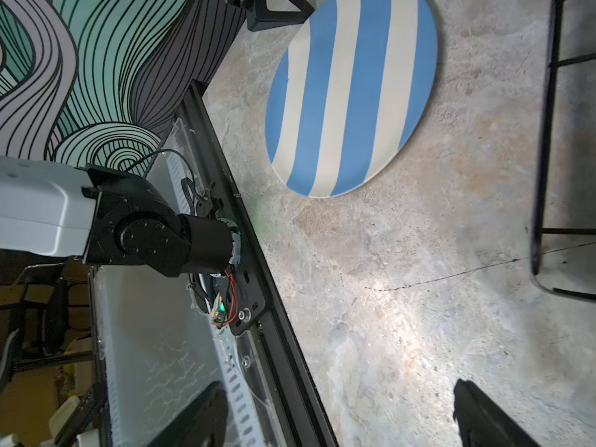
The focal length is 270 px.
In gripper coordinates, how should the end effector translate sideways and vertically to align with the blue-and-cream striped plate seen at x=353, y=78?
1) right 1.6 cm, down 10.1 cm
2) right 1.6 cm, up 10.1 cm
2
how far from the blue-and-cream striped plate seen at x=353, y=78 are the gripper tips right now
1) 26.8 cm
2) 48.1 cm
1
